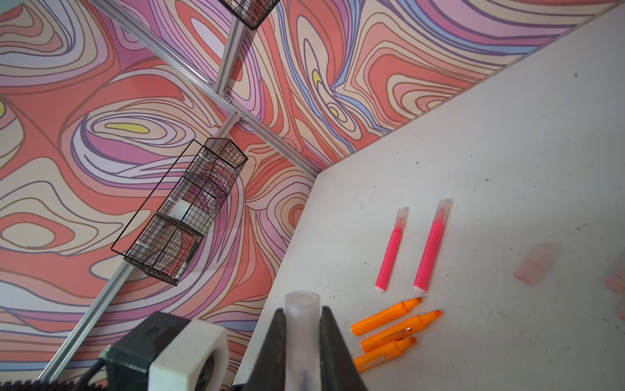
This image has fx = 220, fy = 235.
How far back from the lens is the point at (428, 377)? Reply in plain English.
In this image, the depth of the point at (428, 377) is roughly 9.5 in.
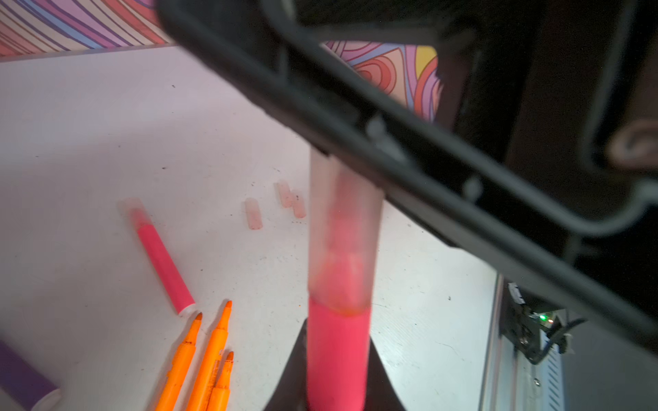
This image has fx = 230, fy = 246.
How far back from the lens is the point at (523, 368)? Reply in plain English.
In this image, the depth of the point at (523, 368) is roughly 13.6 in.
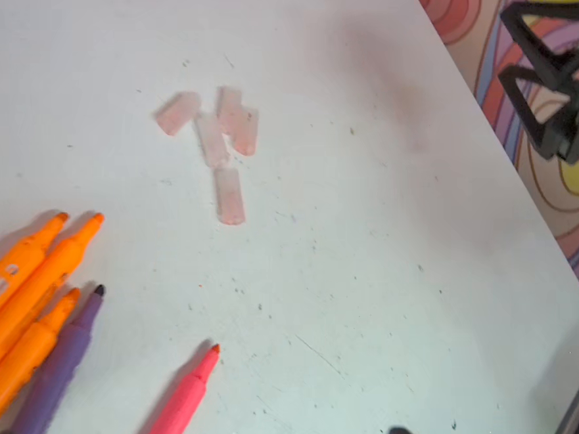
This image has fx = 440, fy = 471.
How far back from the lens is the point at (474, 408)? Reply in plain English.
In this image, the depth of the point at (474, 408) is roughly 16.3 in.
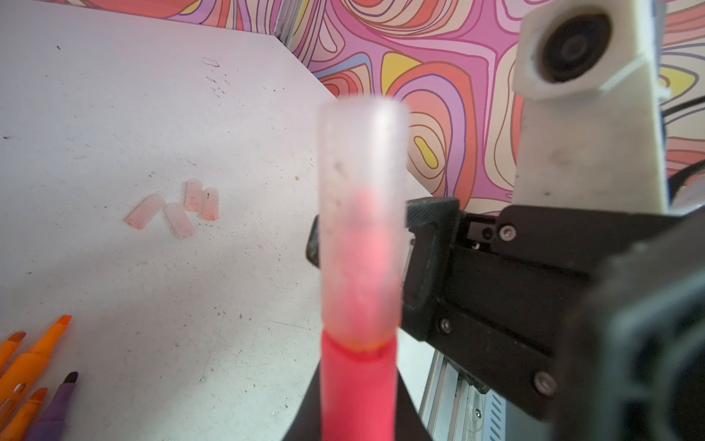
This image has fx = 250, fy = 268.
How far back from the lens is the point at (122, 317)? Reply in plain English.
In this image, the depth of the point at (122, 317) is roughly 8.0 in.
